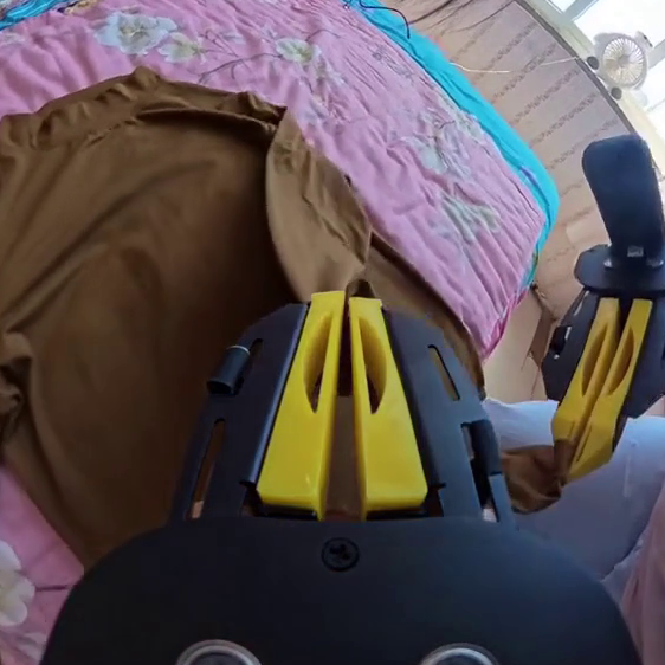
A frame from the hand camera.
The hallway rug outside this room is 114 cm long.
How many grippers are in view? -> Two grippers
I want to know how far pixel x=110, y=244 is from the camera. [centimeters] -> 25.0 centimeters.
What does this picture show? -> Two black grippers with yellow fingers are handling a brown long-sleeved garment laid out on a bed with a pink floral cover.
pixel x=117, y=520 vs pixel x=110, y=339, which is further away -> Pixel x=110, y=339.
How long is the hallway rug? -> The hallway rug is 114 cm long.
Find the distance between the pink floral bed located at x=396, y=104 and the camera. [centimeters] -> 53.9 centimeters.
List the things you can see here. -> There are two grippers, a brown garment, a pink floral bed cover and a small white fan.
